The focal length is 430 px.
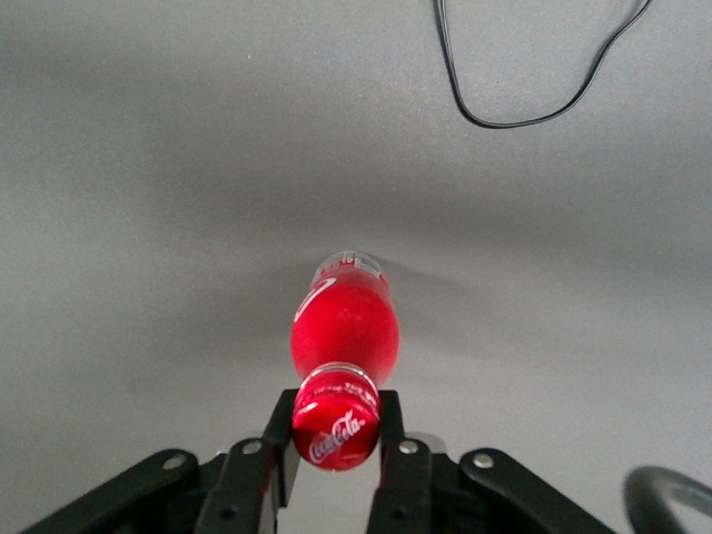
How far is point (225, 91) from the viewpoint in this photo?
27.6 centimetres

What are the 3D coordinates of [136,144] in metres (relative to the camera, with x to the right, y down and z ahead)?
(-0.148, -0.082, 0.281)

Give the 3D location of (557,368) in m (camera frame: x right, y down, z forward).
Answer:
(0.148, 0.076, 0.321)

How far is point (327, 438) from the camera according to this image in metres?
0.127

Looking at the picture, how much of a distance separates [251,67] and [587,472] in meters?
0.391

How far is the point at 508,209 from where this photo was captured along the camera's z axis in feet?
0.974

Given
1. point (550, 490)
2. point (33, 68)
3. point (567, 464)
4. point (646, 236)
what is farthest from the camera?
point (567, 464)

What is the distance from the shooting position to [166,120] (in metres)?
0.278

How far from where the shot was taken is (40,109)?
27.5 centimetres

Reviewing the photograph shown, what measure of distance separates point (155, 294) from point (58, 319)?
73mm

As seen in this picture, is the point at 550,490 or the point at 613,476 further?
the point at 613,476

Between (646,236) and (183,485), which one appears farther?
(646,236)

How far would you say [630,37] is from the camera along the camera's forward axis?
10.93 inches

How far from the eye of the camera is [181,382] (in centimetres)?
31.4

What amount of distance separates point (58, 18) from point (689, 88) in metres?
0.410

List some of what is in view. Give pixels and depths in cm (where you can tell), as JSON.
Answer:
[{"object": "black cable", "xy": [495, 125]}, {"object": "bottle", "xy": [343, 323], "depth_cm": 17.7}]

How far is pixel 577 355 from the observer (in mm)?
320

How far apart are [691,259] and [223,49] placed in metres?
0.356
